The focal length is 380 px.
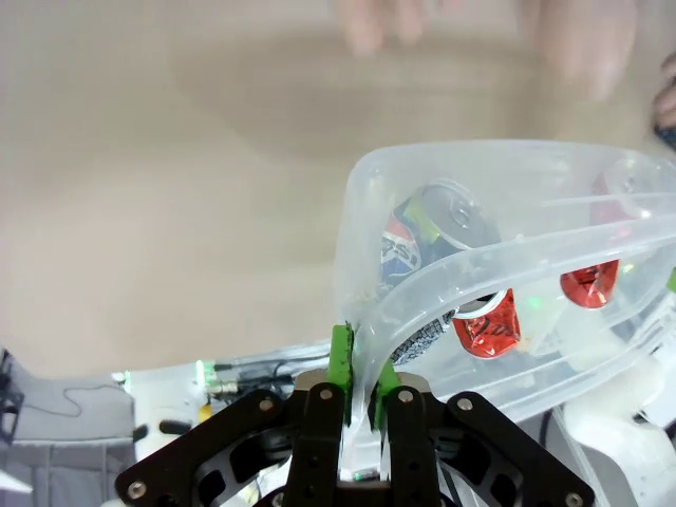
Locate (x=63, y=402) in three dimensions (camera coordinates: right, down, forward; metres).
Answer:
(-1.874, 0.983, 2.010)

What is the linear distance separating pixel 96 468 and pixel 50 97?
3167 millimetres

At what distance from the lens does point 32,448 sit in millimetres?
2334

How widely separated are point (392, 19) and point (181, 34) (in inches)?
5.93

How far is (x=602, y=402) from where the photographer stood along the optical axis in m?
0.56

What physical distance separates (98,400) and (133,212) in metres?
2.46

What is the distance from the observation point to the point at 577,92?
0.32m

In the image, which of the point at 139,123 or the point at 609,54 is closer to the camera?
the point at 139,123

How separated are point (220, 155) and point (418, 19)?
188 millimetres

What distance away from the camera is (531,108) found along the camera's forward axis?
323mm

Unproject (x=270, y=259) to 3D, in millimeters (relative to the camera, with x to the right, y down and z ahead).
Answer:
(-68, 0, 382)

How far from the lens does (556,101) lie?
0.32m

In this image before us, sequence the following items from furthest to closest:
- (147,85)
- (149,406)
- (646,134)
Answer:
(149,406)
(646,134)
(147,85)

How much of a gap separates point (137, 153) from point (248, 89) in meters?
0.10

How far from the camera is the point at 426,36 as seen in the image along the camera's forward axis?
0.839 feet

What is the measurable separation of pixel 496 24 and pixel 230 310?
392mm

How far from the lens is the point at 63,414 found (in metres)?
2.11

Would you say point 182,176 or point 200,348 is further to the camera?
point 200,348

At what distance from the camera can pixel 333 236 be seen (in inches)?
14.96

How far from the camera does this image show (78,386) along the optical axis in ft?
6.32

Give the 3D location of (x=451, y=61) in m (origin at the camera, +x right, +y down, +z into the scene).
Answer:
(0.093, -0.161, 0.275)

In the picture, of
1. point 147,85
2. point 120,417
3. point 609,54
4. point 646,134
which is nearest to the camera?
point 147,85

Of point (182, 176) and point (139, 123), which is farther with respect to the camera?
point (182, 176)
